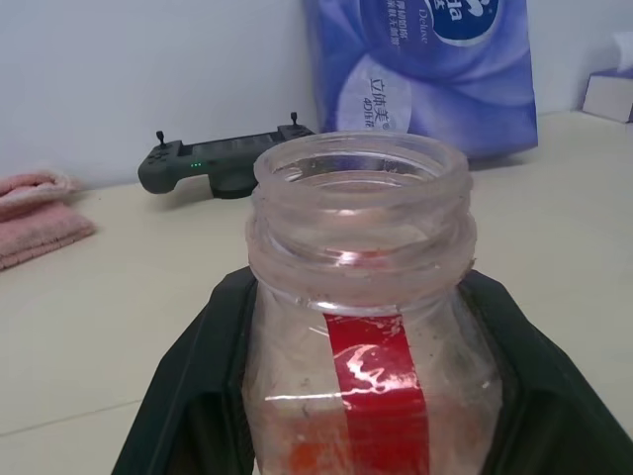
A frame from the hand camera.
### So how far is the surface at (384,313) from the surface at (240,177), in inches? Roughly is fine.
16

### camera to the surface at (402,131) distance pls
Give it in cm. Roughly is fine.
42

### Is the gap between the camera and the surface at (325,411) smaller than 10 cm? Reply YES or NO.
YES

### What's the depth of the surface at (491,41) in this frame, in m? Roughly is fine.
0.42

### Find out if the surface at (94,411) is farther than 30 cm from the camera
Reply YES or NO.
NO

